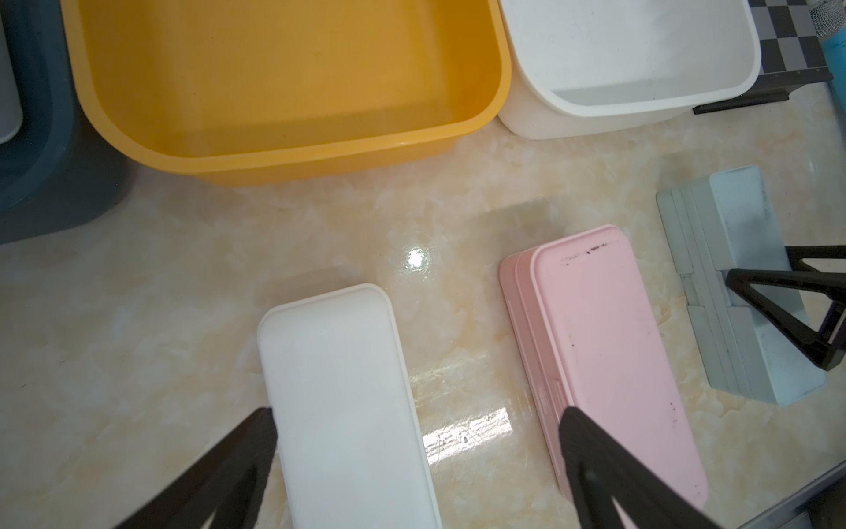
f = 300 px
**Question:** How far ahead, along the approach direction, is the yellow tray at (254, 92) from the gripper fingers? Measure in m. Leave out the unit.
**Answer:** 0.199

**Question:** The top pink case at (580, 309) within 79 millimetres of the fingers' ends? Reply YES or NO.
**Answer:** NO

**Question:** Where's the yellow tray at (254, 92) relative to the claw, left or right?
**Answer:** left

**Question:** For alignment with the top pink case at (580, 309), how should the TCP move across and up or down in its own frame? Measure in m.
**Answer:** right 0.111, down 0.034

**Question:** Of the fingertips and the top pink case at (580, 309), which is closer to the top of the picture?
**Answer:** the top pink case at (580, 309)

